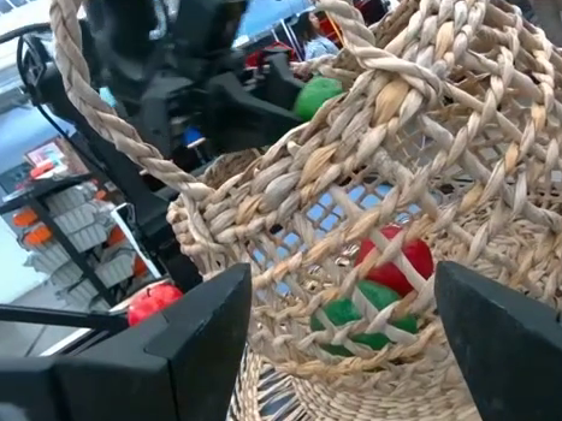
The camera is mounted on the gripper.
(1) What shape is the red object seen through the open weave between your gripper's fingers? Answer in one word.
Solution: Round
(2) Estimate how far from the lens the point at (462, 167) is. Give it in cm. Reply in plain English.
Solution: Judging by eye, the point at (462, 167) is 15.0 cm from the camera.
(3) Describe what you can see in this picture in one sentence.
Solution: My dark gripper fingers are on either side of a woven basket with red and green objects visible through its open weave, while another black robotic arm and some storage bins appear in the background.
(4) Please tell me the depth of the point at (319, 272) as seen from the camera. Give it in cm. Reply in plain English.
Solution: The distance from the camera to the point at (319, 272) is 17.5 cm.
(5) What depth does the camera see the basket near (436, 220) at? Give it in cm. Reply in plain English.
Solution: The scene depth at the basket near (436, 220) is 15.6 cm.
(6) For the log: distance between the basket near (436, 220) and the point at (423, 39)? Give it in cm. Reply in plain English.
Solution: The distance from the basket near (436, 220) to the point at (423, 39) is 7.7 cm.
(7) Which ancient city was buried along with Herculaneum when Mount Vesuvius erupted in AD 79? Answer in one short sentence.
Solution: Pompeii was buried along with Herculaneum.
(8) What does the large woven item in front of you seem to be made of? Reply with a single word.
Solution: Straw
